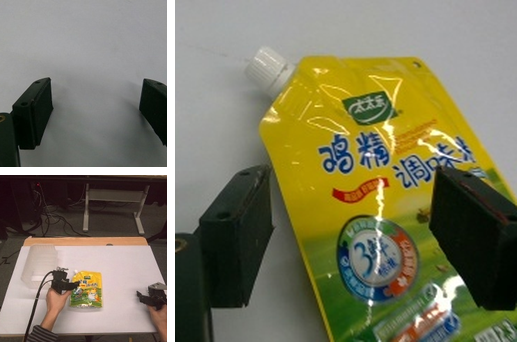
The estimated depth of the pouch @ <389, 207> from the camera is 16.0 cm.
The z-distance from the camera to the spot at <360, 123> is 17.3 cm.
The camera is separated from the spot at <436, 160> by 17.8 cm.
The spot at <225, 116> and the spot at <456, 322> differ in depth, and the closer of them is the spot at <456, 322>.
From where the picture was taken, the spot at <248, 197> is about 7.9 cm away.
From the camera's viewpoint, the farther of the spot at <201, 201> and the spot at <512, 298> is the spot at <201, 201>.
